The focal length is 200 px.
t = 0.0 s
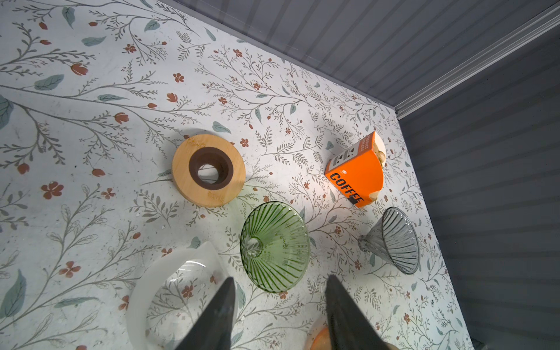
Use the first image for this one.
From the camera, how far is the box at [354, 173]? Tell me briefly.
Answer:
Estimated at 0.383 m.
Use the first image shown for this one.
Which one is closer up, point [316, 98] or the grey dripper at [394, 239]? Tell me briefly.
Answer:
The grey dripper at [394, 239].
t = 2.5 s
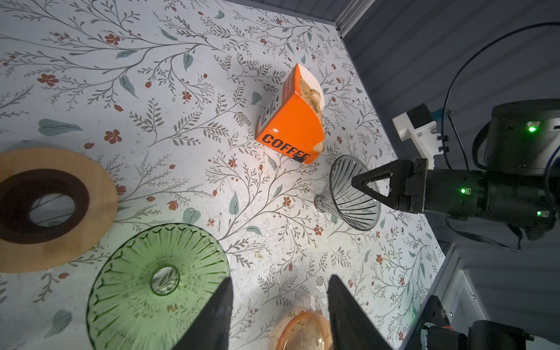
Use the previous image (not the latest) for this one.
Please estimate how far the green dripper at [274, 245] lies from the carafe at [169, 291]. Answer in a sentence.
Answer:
It's about 0.137 m.
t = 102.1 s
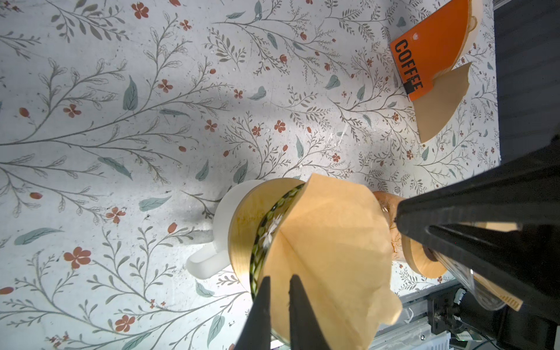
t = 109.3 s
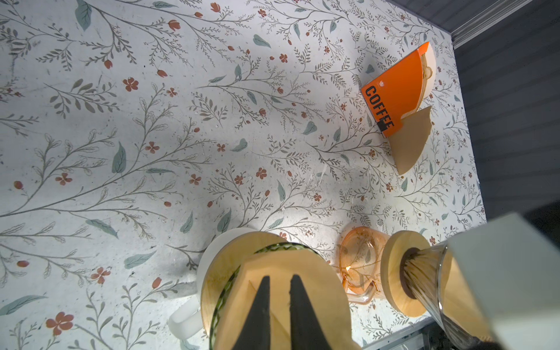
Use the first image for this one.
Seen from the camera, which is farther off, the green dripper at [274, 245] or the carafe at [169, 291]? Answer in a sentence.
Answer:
The farther one is the green dripper.
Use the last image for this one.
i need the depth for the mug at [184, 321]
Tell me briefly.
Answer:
0.181 m from the camera.
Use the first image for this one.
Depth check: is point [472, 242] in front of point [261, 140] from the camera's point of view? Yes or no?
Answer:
No
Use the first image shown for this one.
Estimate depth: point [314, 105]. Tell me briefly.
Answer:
0.487 m.
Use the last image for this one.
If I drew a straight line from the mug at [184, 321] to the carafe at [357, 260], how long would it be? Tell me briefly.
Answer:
Estimated: 0.274 m.
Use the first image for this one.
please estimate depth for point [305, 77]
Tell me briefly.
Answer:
Approximately 0.506 m.
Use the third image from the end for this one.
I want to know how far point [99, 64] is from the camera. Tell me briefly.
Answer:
About 0.244 m.
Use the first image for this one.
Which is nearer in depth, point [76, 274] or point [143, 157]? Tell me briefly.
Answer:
point [76, 274]
